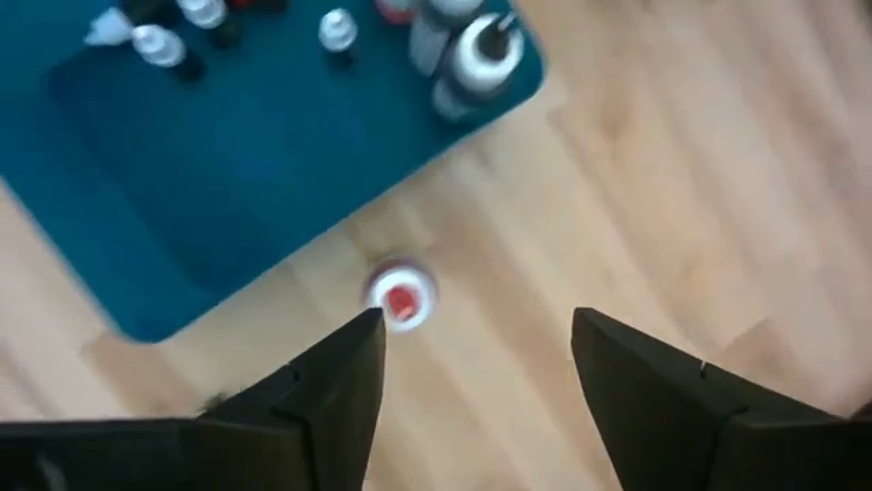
1. Distance between end-effector fingertips and the red-capped food coloring bottle at 401,284 in cm? Answer in JSON.
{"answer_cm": 17.9}
